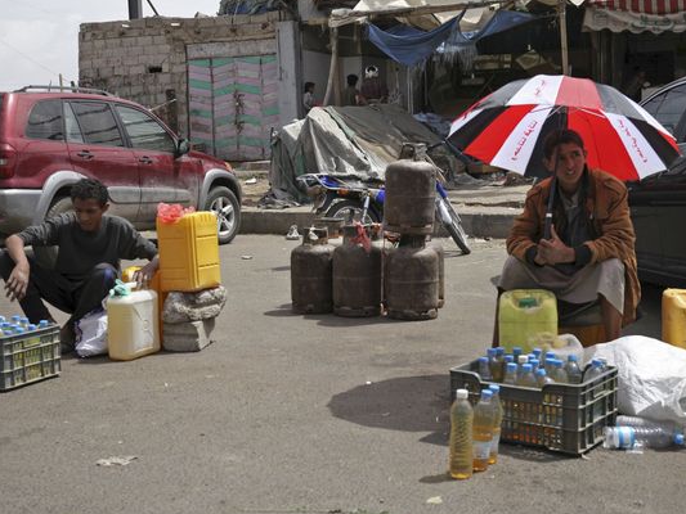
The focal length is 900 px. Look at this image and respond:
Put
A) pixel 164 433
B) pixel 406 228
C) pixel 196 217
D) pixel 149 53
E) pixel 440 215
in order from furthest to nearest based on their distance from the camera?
pixel 149 53 > pixel 440 215 > pixel 406 228 > pixel 196 217 > pixel 164 433

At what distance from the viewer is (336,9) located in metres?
19.5

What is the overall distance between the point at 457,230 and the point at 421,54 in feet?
23.5

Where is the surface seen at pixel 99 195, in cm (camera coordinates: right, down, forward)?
(-165, -42, 615)

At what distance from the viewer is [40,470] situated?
13.0ft

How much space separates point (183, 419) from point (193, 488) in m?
1.03

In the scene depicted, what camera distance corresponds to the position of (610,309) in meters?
4.89

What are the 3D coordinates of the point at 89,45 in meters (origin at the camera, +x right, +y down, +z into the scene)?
(-6.56, -5.49, 23.43)

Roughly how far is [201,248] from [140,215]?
517cm

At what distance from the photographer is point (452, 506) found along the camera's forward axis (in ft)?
11.3

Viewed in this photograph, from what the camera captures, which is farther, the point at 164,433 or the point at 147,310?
the point at 147,310

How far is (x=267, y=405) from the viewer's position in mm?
4891

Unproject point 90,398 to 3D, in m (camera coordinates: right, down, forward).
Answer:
(-1.42, 0.80, 5.14)

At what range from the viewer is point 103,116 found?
35.4 feet

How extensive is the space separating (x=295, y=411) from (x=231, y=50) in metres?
18.6

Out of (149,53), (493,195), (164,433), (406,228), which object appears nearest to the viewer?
(164,433)

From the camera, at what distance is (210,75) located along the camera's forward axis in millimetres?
22421

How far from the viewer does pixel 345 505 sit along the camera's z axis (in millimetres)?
3470

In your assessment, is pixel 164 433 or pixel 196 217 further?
pixel 196 217

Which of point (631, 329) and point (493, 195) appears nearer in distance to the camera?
point (631, 329)

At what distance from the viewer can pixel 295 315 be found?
769 cm

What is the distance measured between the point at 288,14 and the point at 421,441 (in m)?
18.1

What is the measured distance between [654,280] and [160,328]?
3643mm
